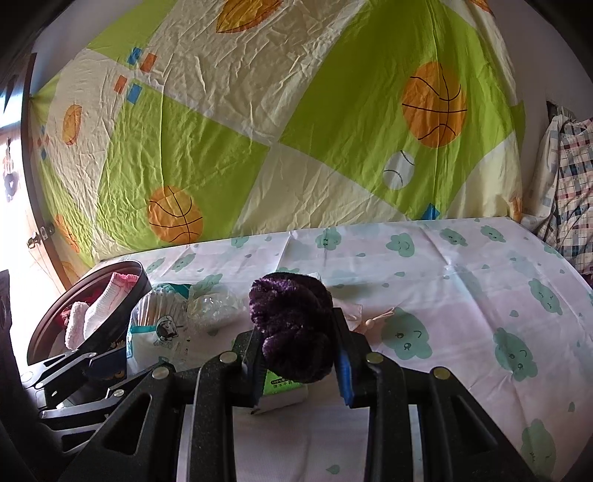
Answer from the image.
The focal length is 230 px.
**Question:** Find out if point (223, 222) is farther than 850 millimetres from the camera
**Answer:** No

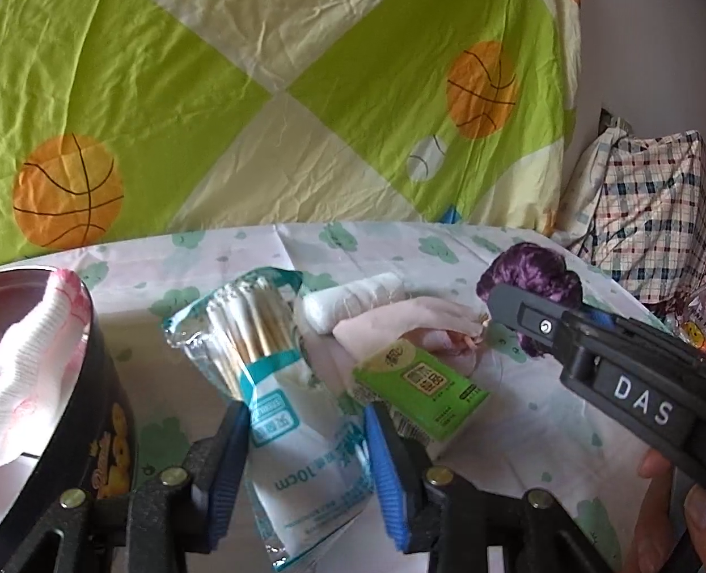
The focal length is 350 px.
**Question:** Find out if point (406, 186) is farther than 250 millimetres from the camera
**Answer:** Yes

